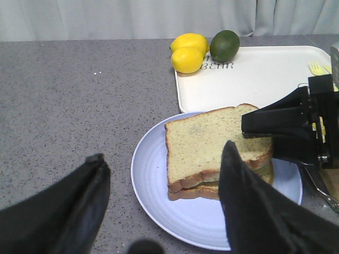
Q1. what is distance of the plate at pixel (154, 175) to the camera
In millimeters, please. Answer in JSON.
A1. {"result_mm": 367}

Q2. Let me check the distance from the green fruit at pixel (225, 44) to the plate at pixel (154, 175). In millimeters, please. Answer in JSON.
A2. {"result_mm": 362}

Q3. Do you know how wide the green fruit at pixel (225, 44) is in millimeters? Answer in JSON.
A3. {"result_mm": 64}

